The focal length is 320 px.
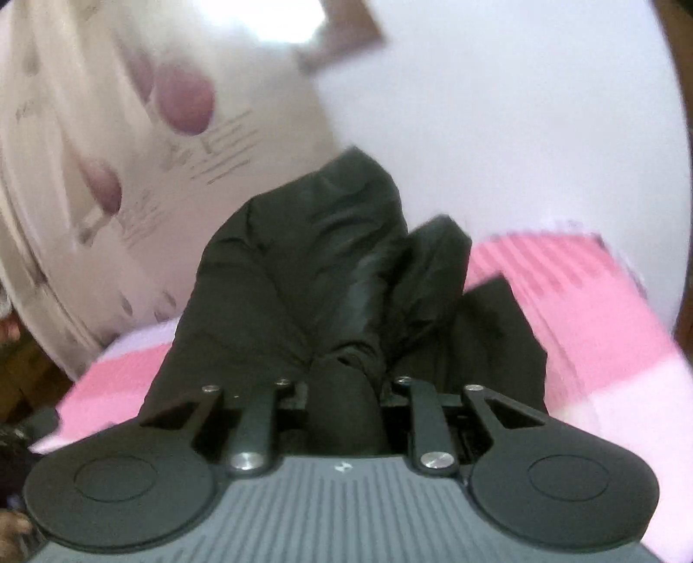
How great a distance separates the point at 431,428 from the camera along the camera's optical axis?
6.7 cm

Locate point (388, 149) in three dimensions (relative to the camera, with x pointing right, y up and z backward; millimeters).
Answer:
(70, 202, -438)

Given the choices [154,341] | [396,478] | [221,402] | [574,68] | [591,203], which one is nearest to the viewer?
[396,478]

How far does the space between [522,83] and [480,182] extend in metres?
0.171

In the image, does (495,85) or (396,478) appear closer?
(396,478)

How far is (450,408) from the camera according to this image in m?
0.078

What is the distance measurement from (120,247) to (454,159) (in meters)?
0.767

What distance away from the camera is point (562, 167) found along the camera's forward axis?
38.5 cm

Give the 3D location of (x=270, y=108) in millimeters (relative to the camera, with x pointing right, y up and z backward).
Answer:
(-103, 262, -409)

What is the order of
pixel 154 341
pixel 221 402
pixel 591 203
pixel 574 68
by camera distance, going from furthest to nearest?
1. pixel 154 341
2. pixel 591 203
3. pixel 574 68
4. pixel 221 402

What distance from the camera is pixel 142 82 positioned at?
0.378 meters

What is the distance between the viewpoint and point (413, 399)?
8.0 cm

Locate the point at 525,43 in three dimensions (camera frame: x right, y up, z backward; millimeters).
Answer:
(263, 348, -303)

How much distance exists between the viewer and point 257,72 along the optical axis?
1.245 ft

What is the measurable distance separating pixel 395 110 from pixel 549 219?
0.292 meters

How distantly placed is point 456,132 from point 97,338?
1118 mm

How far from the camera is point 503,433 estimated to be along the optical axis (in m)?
0.061

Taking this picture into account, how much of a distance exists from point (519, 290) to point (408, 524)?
1.065 ft

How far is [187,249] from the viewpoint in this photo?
0.590 m

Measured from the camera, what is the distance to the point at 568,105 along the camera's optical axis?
0.332 meters

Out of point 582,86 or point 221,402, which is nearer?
point 221,402

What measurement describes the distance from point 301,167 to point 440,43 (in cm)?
28.0

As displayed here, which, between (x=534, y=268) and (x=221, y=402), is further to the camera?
(x=534, y=268)
